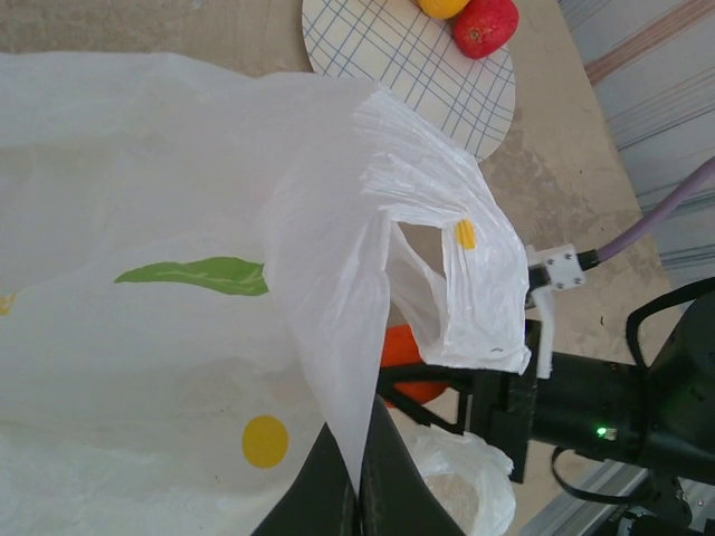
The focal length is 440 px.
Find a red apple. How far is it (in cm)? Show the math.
Pixel: (487, 22)
Opposite edges: (454, 29), (515, 29)
Size in the image = 515 − 454 = 61 px
Real size ≈ 6.2 cm
Distance = focal length × real size / size in the image = 440 × 6.2 / 61 = 44.7 cm
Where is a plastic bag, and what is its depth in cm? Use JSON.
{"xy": [465, 471], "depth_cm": 20.4}
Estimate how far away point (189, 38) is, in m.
0.355
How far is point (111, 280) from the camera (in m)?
0.244
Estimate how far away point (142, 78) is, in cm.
24.8
